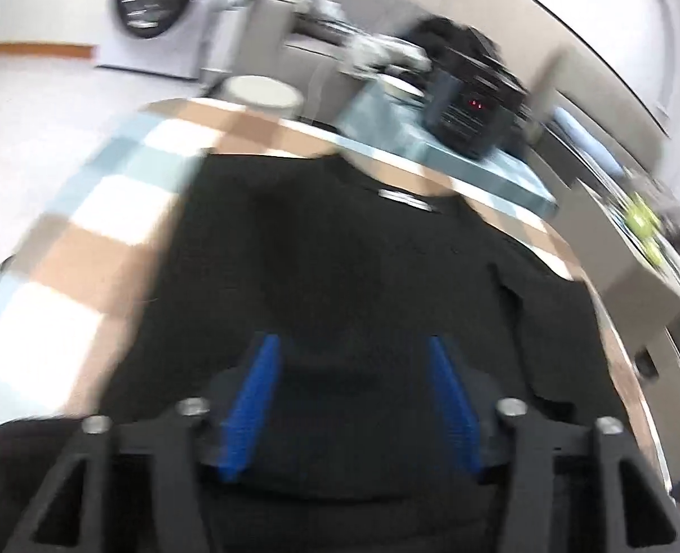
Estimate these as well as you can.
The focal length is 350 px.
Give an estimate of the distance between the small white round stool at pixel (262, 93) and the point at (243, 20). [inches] Roughly 22.0 inches.
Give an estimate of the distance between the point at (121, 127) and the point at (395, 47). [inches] Roughly 52.5 inches.
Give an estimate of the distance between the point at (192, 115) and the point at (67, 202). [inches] Roughly 8.2 inches.
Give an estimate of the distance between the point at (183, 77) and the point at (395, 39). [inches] Roughly 44.8 inches.
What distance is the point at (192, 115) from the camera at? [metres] Roughly 0.370 metres.
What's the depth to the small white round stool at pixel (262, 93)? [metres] Roughly 1.169 metres.
